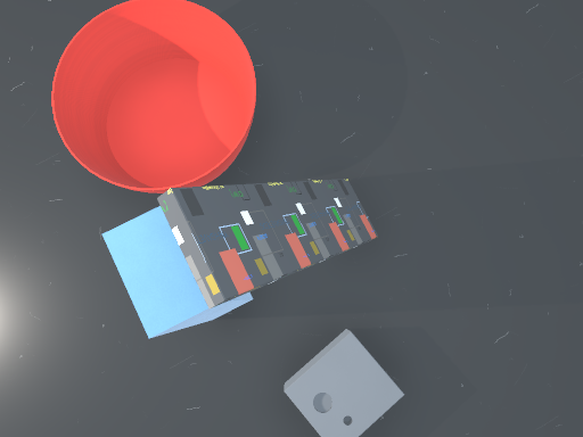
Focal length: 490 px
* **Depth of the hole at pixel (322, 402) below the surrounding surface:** 0.004 m
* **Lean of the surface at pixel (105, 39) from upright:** 10°
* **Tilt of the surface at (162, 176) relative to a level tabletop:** 0°
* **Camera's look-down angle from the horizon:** 81°
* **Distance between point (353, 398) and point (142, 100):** 0.314 m
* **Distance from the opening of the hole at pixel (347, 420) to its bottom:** 0.011 m
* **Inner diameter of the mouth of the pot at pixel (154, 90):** 0.153 m
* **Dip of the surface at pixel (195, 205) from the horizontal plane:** 60°
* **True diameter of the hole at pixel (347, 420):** 0.007 m
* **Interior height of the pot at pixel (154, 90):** 0.070 m
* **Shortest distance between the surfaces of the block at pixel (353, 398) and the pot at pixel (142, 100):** 0.162 m
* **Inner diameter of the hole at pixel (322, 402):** 0.015 m
